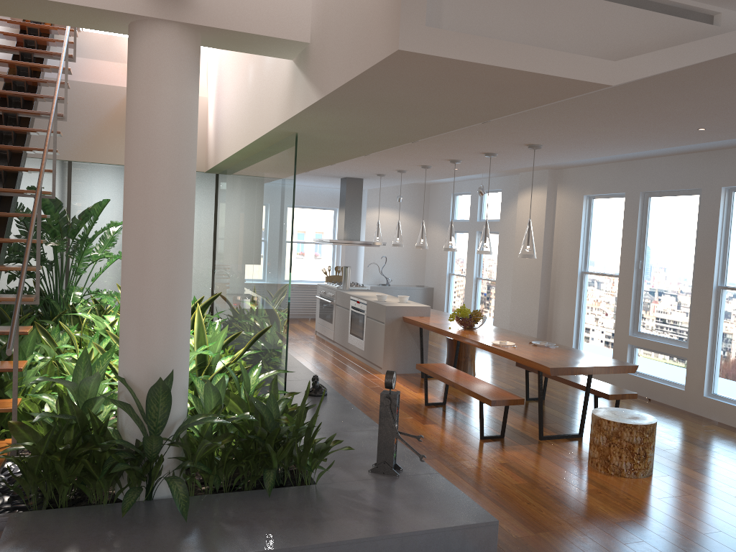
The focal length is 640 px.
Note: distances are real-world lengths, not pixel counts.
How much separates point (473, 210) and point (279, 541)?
8.83 m

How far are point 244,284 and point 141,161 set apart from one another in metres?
2.60

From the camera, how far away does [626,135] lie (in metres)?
4.86

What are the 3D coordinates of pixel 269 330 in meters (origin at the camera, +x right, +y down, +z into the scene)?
(-0.69, 0.38, 4.46)

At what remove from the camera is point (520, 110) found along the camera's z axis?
9.55 ft

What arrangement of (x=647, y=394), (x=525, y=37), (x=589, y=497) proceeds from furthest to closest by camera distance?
(x=647, y=394), (x=589, y=497), (x=525, y=37)

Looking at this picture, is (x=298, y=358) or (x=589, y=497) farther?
(x=298, y=358)

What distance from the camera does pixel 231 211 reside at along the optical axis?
6.23 m

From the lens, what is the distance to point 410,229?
40.7ft

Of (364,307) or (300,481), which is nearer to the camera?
(300,481)

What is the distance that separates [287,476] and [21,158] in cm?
327

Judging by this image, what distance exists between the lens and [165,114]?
2.90 metres

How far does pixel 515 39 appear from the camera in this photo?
2371 millimetres

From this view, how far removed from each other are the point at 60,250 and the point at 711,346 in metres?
6.30

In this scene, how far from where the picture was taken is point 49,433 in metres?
2.83

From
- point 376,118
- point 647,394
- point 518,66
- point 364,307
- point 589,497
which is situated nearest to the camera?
point 518,66

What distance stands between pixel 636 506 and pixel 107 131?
6.00 m

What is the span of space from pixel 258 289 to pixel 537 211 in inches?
211

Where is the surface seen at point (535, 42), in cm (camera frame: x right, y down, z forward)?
(63, -88, 240)

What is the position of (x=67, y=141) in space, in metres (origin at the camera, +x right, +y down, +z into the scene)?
(-3.12, -1.39, 6.60)

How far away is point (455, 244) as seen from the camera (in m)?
6.96

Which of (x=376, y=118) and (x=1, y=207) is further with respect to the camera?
(x=1, y=207)

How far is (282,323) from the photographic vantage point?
411 cm
